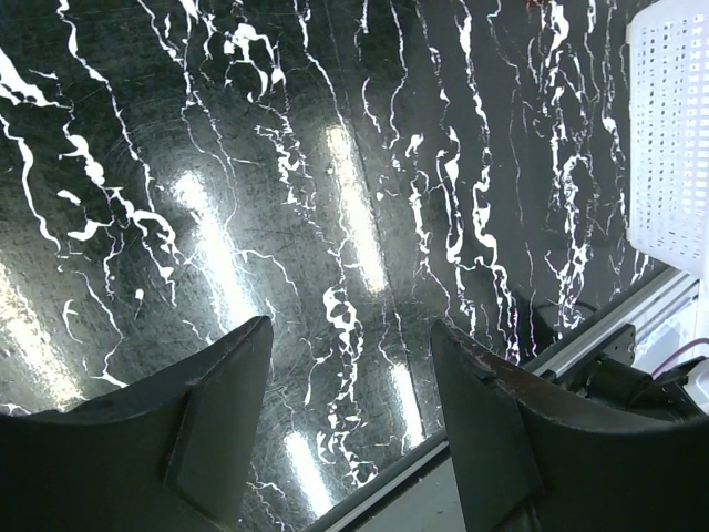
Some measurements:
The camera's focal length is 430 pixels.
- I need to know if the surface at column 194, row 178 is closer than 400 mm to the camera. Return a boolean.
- true
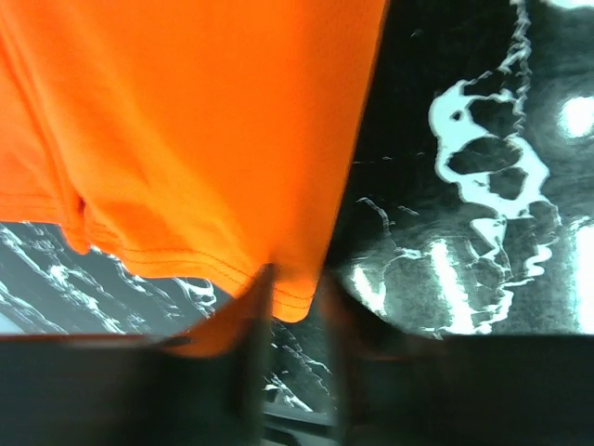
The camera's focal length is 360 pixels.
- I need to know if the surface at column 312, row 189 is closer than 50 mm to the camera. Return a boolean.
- false
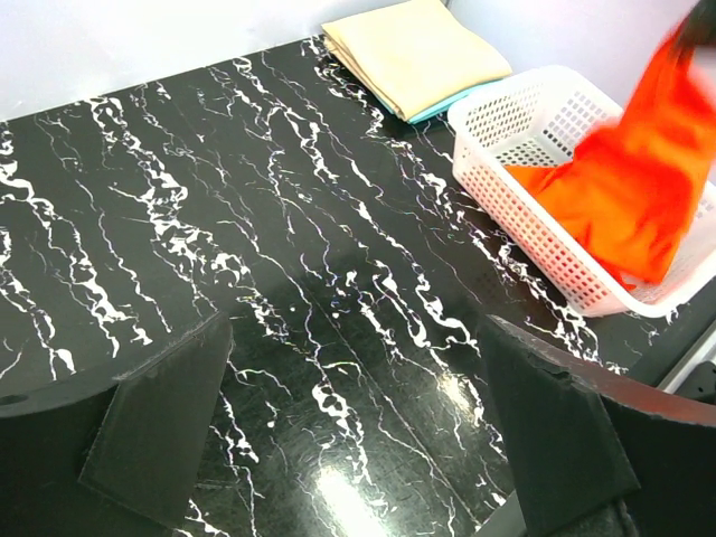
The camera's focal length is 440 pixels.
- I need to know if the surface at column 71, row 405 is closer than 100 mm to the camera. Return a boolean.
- true
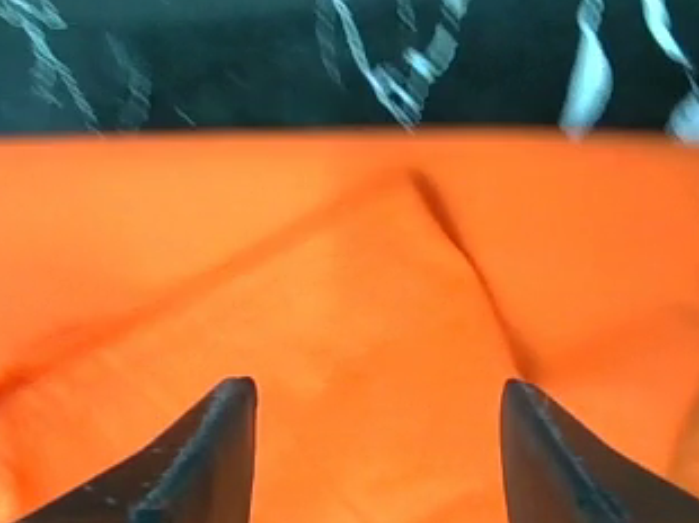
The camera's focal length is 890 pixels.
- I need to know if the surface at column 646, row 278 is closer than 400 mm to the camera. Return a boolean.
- true
